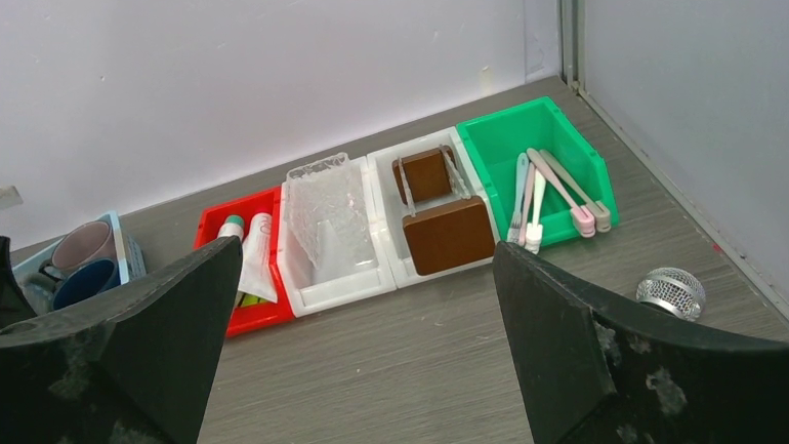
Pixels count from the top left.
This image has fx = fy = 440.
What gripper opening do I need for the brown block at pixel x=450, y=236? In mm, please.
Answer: 77
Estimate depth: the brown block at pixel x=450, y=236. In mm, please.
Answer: 410
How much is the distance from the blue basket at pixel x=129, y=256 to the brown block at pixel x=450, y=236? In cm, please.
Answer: 46.0
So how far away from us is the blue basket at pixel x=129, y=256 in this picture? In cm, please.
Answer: 61.4
